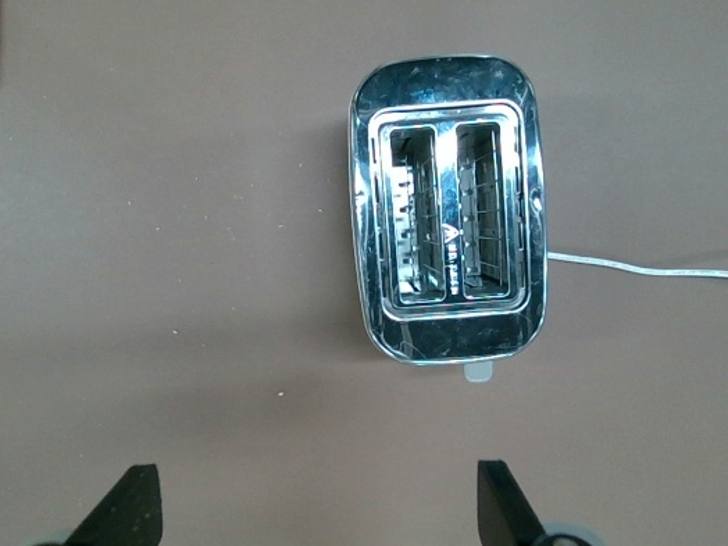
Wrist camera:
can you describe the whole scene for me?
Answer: a shiny metal appliance with two empty slots sits on a plain brownish-grey surface, seen from above. a light cord runs off to the right, and a few pale specks are scattered on the surface to the left. two dark gripper fingers poke in from the bottom.
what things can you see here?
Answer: there's a two-slot toaster with a pale cord on a plain surface, plus the dark gripper fingers at the bottom edge.
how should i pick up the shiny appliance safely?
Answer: make sure it's unplugged and cool, then grip it by the outer sides and keep clear of the slots and the cord.
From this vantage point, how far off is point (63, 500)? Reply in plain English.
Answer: Approximately 640mm.
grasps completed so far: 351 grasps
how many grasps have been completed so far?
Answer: 351 grasps have been completed so far.
